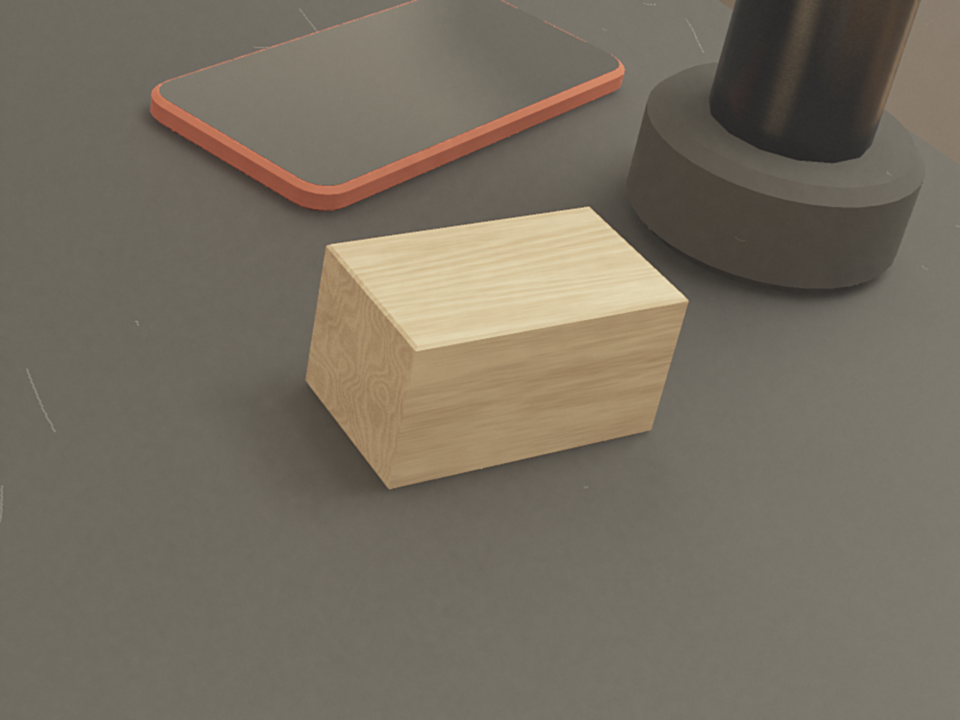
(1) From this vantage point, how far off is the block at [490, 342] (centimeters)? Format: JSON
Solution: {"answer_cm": 40.3}
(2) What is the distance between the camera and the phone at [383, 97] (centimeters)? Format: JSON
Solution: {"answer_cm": 55.8}
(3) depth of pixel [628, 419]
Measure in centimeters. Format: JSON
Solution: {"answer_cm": 44.5}
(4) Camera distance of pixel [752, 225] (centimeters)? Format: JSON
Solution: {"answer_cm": 50.7}
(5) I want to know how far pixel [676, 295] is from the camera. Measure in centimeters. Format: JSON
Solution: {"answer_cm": 43.0}
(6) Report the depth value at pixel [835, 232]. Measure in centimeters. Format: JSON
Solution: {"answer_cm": 50.7}
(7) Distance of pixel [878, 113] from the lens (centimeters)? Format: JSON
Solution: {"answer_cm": 51.8}
